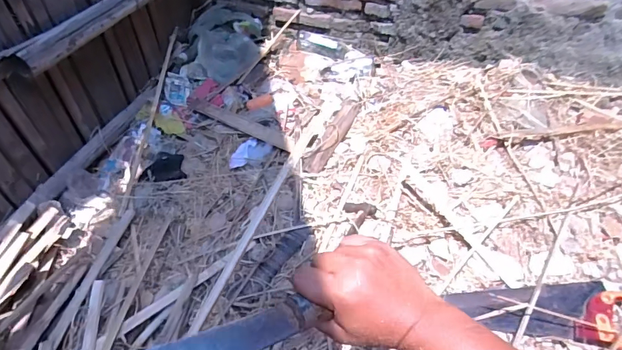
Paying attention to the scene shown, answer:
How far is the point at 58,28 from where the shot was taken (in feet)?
3.07

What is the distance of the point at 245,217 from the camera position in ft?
3.17

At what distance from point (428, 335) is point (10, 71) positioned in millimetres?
941

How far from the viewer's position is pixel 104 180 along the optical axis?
1.07m

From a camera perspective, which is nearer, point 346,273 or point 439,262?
point 346,273

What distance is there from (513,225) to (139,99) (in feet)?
3.56

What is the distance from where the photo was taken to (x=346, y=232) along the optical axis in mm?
929

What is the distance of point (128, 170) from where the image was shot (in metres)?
1.08

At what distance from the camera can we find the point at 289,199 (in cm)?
99.3

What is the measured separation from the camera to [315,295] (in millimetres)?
357

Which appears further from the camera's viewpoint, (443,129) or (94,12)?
(443,129)

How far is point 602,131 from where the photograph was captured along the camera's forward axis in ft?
3.66

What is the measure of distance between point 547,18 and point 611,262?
0.78m

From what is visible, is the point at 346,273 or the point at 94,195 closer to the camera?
the point at 346,273

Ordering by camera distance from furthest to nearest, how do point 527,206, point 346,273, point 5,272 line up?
point 527,206, point 5,272, point 346,273

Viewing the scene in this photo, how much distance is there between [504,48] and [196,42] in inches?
39.17

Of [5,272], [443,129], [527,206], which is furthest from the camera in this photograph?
[443,129]

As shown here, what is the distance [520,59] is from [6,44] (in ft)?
4.58

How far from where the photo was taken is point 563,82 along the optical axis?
4.360 ft

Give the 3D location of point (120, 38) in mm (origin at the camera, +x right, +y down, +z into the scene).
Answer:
(-533, -382, 1170)

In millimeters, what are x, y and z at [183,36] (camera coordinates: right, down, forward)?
(-426, -462, 1395)

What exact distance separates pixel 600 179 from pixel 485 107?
33.7 centimetres

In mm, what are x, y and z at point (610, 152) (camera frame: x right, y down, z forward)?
(767, -57, 1071)
